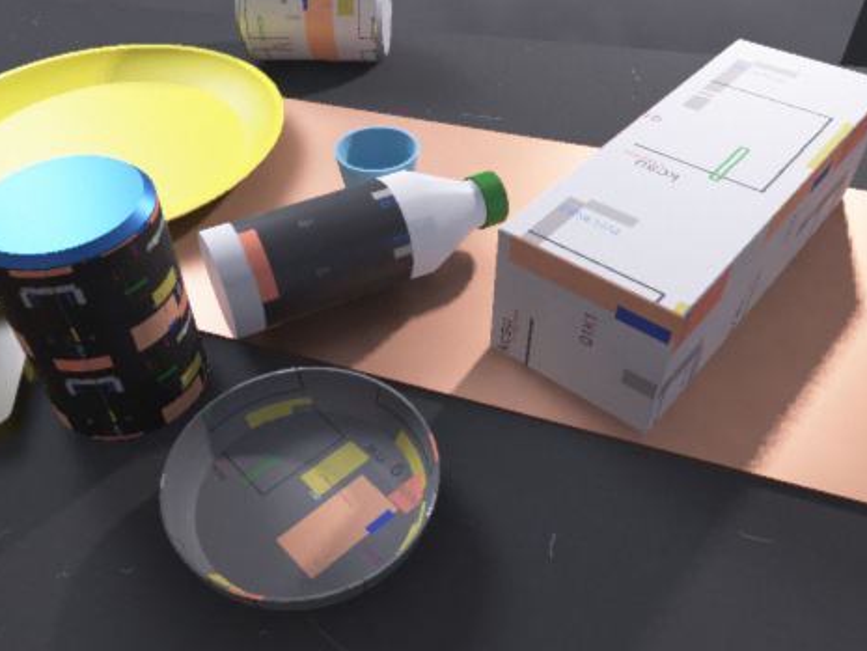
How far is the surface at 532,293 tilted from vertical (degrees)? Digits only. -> 0
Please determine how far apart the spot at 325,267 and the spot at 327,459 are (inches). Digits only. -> 3.7
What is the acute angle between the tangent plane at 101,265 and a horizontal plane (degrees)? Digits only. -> 89
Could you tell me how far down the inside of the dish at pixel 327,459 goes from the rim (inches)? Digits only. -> 0.8
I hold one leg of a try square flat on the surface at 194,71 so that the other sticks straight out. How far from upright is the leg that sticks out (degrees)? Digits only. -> 28
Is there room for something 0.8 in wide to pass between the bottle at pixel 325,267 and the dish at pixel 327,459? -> Yes
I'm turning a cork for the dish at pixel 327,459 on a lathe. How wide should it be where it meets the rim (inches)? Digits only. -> 4.3
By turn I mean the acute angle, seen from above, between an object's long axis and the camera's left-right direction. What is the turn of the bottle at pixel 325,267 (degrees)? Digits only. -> 28
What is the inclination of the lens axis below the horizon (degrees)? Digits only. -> 44
